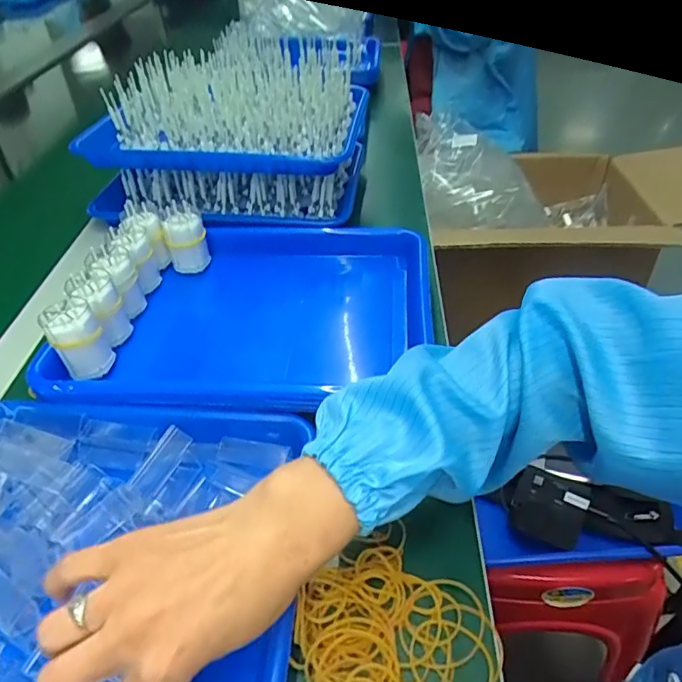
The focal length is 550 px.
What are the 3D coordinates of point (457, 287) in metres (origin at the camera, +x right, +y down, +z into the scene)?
(0.215, -0.098, 1.018)

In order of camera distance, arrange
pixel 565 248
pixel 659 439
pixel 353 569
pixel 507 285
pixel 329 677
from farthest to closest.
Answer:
pixel 507 285, pixel 565 248, pixel 353 569, pixel 329 677, pixel 659 439

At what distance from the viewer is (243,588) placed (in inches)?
10.35

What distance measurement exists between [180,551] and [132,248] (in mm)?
340

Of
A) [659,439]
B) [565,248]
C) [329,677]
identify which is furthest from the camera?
[565,248]

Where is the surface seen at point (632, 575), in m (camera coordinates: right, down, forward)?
(0.329, 0.265, 0.622)

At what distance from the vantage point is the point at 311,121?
0.634m

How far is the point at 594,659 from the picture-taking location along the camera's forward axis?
0.933 meters

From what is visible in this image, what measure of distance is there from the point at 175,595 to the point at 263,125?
1.748 ft

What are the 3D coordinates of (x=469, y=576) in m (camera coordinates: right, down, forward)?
(0.084, 0.154, 0.361)

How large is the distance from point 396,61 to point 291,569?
1125 mm

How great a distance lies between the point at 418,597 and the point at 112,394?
0.899 ft

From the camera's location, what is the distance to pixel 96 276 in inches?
19.08

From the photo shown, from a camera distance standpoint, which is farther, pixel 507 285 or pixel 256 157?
pixel 507 285

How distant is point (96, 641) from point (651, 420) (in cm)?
28.3

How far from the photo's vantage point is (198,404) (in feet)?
1.414

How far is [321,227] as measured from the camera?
62.4 cm

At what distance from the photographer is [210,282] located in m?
0.612

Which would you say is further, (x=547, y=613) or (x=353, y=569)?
(x=547, y=613)

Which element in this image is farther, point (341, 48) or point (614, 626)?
point (341, 48)

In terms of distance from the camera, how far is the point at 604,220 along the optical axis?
1.331 m

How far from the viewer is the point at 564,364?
1.018ft

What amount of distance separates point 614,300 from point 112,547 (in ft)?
0.994
